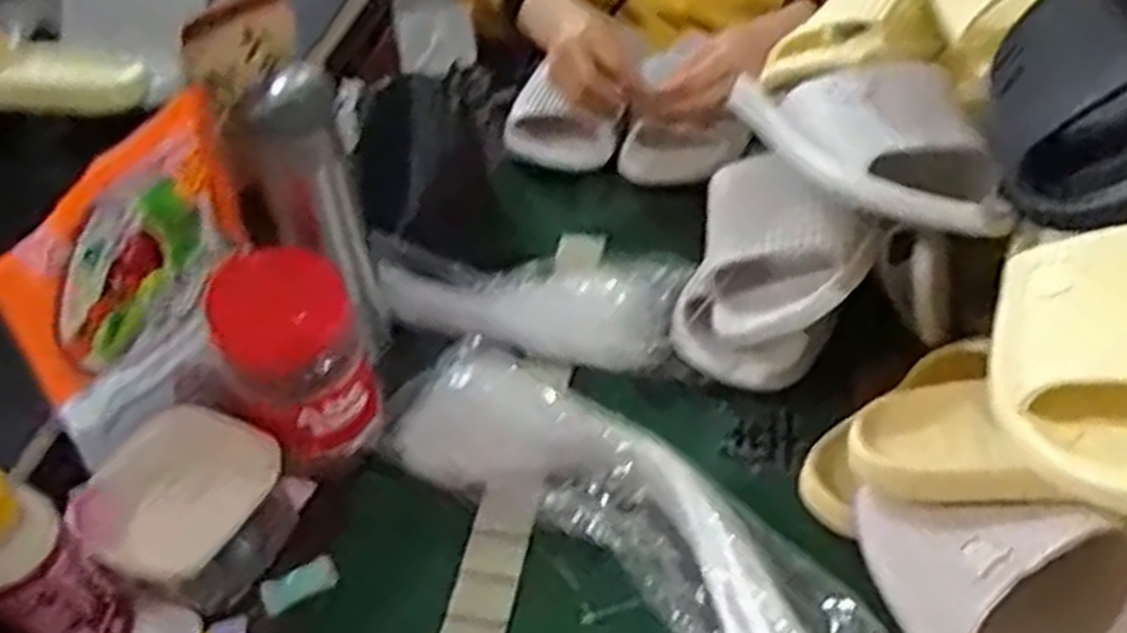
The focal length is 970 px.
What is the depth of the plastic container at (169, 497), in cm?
61.8
